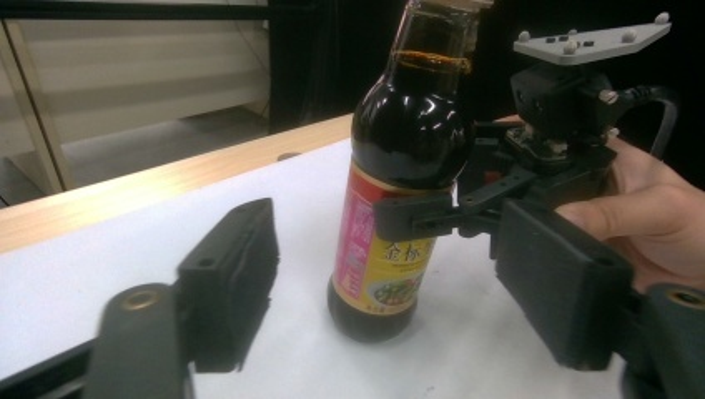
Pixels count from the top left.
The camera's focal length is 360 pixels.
The camera is separated from point (261, 50) by 66.6 inches.
The camera is separated from point (208, 62) by 59.9 inches.
The camera is separated from point (44, 278) by 10.3 inches.
The camera is separated from point (207, 148) by 71.8 inches.
The camera is separated from point (399, 107) by 6.5 inches.
The camera is separated from point (52, 93) by 44.8 inches.
Measured point to point, point (44, 278) and point (207, 148) are 65.9 inches apart.
Seen from the camera, point (534, 92) lies at a depth of 7.1 inches.
